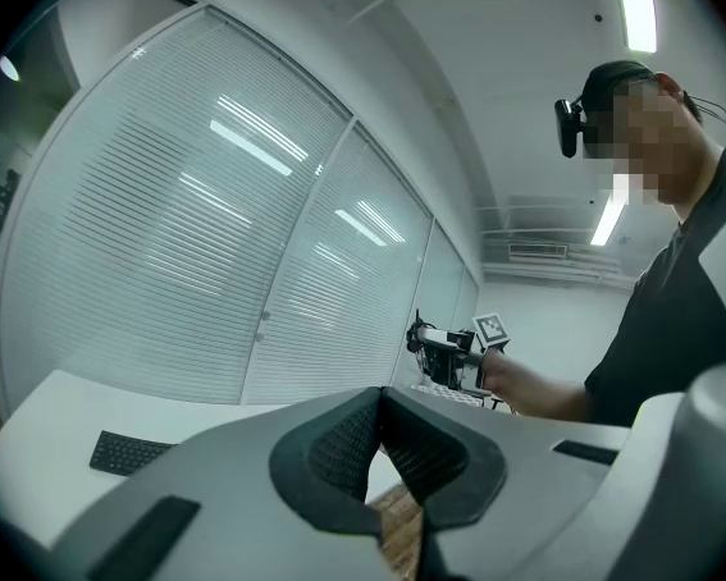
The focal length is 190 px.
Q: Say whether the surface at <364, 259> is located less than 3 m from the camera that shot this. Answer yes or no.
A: Yes.
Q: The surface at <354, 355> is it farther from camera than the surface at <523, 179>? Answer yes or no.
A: No.
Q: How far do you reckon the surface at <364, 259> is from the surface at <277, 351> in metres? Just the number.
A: 0.80
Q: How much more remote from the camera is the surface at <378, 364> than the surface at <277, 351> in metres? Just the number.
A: 0.59
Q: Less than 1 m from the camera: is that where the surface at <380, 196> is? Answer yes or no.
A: No.
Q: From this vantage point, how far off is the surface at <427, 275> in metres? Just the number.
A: 1.96
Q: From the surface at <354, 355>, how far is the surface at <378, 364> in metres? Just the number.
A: 0.32
